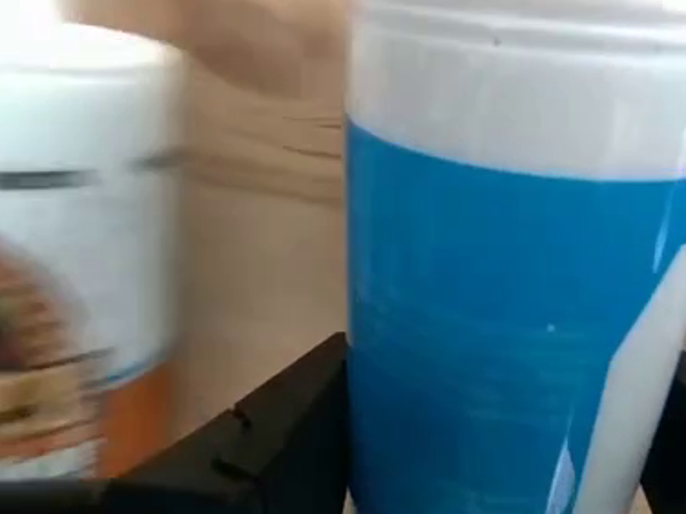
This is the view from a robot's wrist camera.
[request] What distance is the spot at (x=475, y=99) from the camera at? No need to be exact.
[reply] Roughly 6cm.
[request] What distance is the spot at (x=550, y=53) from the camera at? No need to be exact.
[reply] Roughly 5cm.
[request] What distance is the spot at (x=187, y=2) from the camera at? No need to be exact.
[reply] Roughly 12cm.
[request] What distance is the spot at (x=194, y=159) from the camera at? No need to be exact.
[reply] Roughly 14cm.
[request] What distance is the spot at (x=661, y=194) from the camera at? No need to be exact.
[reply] Roughly 6cm.
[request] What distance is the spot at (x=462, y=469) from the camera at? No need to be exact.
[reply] Roughly 7cm.
